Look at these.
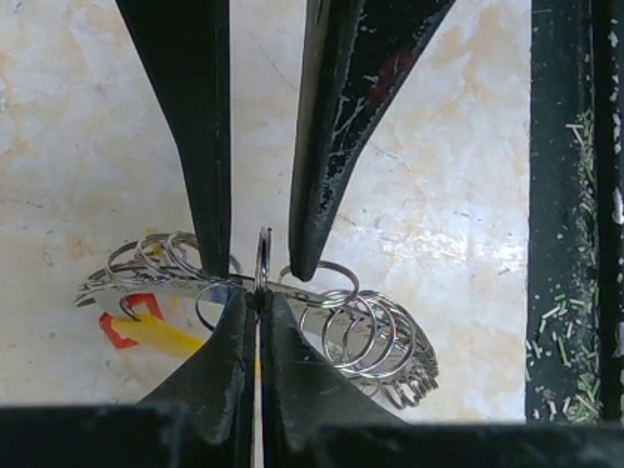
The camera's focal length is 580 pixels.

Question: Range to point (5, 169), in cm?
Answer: 26.5 cm.

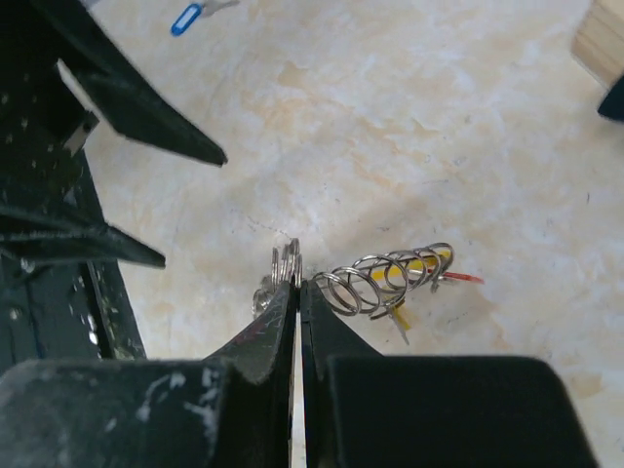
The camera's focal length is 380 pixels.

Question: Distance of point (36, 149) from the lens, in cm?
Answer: 18.9 cm.

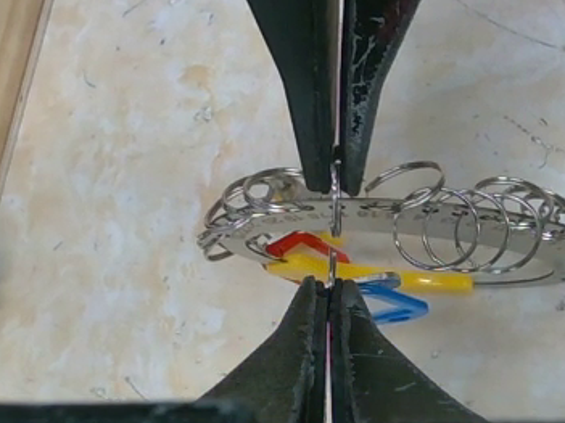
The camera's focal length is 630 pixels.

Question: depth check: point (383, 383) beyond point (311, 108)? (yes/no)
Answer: No.

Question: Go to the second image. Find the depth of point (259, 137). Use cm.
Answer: 36.8 cm.

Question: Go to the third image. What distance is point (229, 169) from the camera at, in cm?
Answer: 32.0 cm.

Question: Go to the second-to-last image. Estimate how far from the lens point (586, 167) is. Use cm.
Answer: 27.2 cm.

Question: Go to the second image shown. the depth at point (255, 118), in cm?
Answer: 37.7 cm.

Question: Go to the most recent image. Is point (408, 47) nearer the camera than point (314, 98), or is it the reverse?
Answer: Point (314, 98).

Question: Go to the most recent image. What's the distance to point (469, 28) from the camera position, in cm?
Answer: 27.2 cm.

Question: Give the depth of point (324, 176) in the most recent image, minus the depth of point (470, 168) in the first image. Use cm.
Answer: -14.2 cm.

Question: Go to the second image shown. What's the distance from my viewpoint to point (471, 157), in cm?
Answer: 30.0 cm.

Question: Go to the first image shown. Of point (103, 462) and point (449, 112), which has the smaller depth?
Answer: Point (103, 462).

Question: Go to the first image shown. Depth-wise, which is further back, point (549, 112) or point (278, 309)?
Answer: Point (549, 112).

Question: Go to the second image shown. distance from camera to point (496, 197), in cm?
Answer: 28.5 cm.

